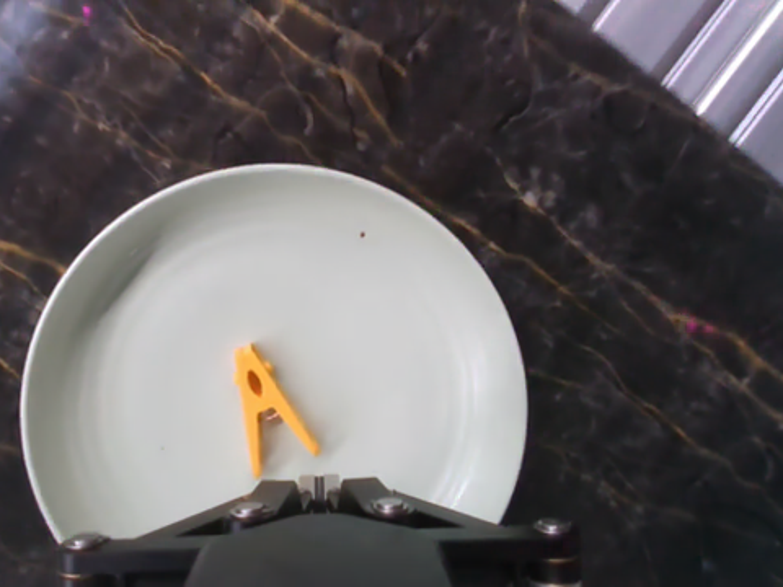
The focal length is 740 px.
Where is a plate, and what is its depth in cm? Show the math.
Location: (283, 258)
Opposite edges: (28, 358), (513, 337)
Size in pixels = √((513 - 28)² + (358 - 337)²) = 485 px
Actual size ≈ 18.8 cm
Depth = focal length · actual size / size in pixels = 740 · 18.8 / 485 = 28.7 cm
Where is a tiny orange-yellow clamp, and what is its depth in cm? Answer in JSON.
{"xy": [253, 375], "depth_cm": 30.8}
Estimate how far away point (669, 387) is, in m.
0.326
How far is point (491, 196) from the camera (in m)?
0.314
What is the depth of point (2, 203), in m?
0.304
